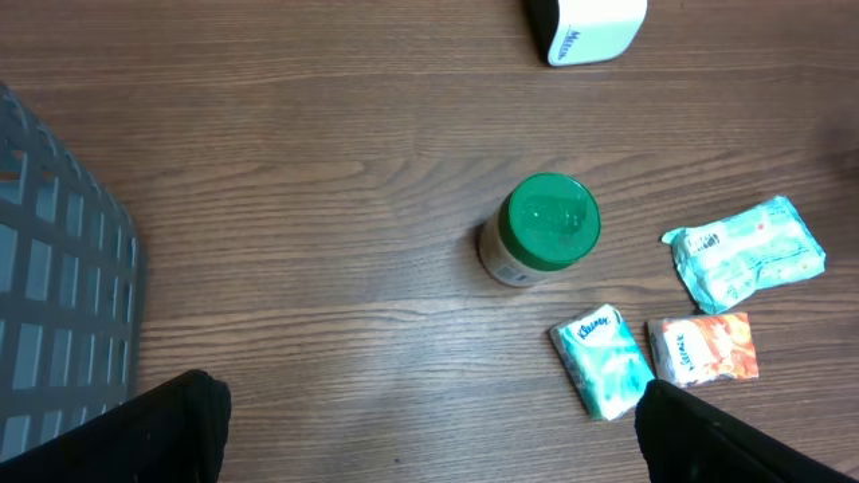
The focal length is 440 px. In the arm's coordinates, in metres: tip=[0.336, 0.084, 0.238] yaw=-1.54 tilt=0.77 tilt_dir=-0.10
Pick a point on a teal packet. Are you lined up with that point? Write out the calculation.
Teal packet: at (753, 252)
Where the gripper would land, going straight down: (386, 384)
Offset right in the picture ≈ 0.308 m
Offset up in the picture ≈ 0.108 m
Picture right, in the arm's axes = (cos(yaw), sin(yaw)) = (cos(-1.54), sin(-1.54)) = (0.031, -1.000)
Picture up, in the arm's axes = (-sin(yaw), cos(yaw)) = (1.000, 0.031)
Move = offset right × picture right + offset up × picture up = 0.308 × (0.031, -1.000) + 0.108 × (1.000, 0.031) = (0.118, -0.305) m
Target = tip + move = (0.336, 0.084) + (0.118, -0.305) = (0.454, -0.221) m
Distance to move = √(0.118² + (-0.305)²) = 0.327 m
Lined up (within 0.02 m)? 0.327 ≥ 0.02, so no
